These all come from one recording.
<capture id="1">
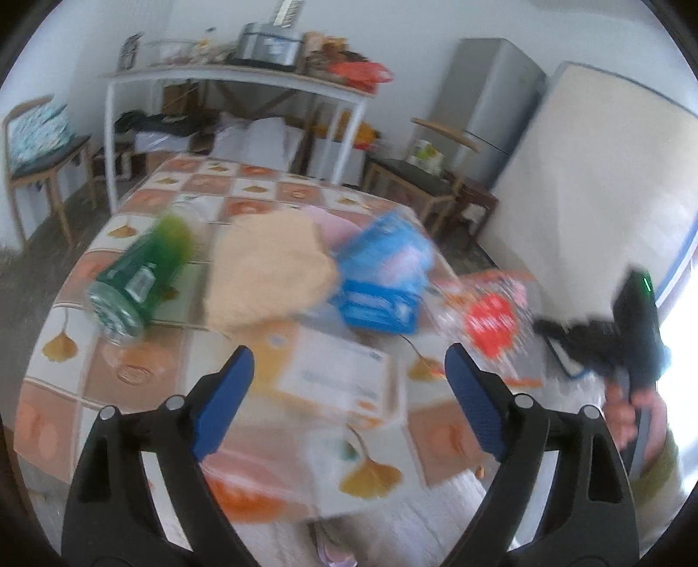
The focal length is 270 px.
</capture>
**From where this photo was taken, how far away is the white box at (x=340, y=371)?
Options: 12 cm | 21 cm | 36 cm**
21 cm

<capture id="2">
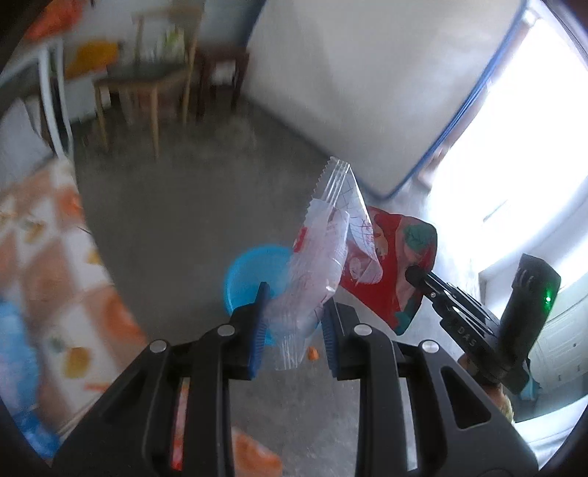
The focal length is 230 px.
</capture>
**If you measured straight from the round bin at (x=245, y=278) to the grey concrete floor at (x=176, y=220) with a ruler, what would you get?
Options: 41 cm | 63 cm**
41 cm

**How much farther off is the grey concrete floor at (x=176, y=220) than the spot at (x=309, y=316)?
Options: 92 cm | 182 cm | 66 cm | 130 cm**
66 cm

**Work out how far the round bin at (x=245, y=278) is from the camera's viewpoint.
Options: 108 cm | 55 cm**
55 cm

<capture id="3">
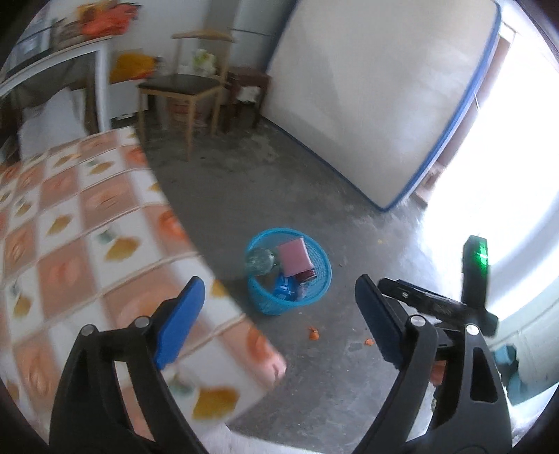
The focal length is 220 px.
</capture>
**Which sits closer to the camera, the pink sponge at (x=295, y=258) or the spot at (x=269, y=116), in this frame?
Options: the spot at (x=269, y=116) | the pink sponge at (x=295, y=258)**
the pink sponge at (x=295, y=258)

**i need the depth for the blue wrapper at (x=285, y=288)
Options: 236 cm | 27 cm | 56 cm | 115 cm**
56 cm

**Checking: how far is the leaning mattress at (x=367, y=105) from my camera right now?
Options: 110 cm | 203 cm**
110 cm

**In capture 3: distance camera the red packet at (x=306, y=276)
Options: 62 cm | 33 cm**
62 cm

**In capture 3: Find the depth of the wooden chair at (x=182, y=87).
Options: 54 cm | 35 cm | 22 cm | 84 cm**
84 cm

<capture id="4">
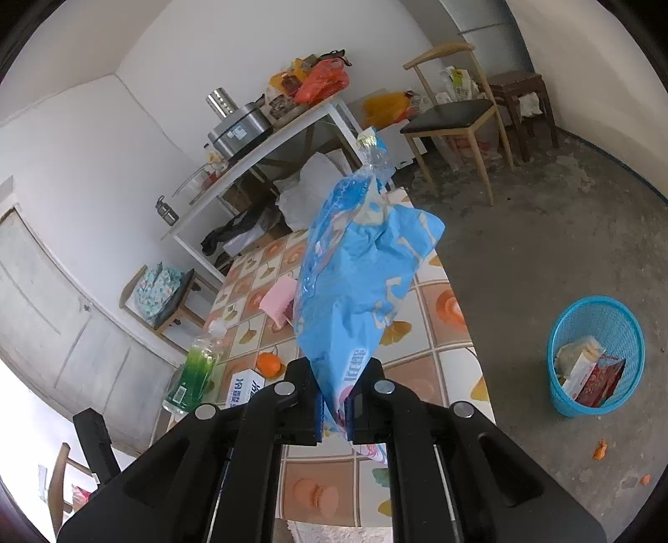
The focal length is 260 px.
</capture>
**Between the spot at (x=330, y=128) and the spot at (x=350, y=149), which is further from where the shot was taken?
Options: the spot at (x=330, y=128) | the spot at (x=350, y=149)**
the spot at (x=330, y=128)

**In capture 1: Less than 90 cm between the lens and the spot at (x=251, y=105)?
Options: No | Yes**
No

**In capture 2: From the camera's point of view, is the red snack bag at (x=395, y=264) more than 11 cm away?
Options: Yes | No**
Yes

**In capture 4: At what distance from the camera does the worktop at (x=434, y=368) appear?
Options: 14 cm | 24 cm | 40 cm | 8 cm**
24 cm

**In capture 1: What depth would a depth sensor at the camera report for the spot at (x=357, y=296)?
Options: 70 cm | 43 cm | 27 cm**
27 cm

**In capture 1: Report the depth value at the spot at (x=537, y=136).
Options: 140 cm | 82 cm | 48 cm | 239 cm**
140 cm

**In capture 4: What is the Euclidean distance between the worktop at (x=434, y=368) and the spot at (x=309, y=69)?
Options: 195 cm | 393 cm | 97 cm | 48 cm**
195 cm

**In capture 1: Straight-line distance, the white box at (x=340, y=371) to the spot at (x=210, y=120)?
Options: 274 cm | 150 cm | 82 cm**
150 cm

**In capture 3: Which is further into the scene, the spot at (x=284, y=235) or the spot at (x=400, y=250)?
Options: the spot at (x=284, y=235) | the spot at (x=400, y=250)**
the spot at (x=400, y=250)

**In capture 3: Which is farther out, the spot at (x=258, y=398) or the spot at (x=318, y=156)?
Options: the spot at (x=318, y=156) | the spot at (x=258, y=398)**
the spot at (x=318, y=156)

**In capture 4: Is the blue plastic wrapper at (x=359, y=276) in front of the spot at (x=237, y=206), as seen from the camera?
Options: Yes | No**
Yes

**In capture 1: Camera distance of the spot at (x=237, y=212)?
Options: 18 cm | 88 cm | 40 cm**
40 cm

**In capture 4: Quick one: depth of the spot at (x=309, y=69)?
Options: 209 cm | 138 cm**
138 cm

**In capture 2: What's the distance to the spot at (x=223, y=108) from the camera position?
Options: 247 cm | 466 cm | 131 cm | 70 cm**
131 cm

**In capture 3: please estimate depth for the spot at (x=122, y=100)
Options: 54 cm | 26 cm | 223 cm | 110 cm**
110 cm

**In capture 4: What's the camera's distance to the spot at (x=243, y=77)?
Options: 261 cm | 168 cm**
168 cm

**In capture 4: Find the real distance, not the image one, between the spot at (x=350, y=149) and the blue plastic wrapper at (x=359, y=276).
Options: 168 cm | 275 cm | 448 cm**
168 cm

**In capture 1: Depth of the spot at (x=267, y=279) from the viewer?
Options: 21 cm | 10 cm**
21 cm

